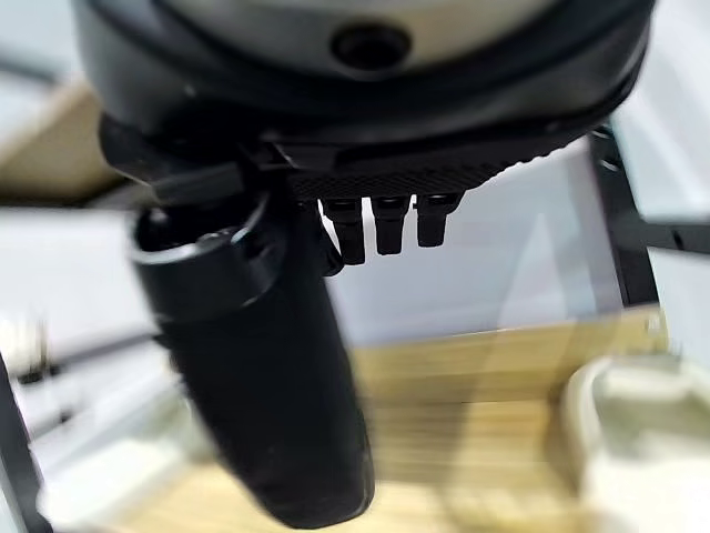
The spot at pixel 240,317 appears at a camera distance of 6.1 cm.
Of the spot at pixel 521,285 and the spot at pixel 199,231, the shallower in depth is the spot at pixel 199,231.
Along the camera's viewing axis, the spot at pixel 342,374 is 7.6 cm out.
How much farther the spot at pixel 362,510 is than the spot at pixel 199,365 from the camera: 2.8 cm.
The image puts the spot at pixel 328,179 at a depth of 6.4 cm.
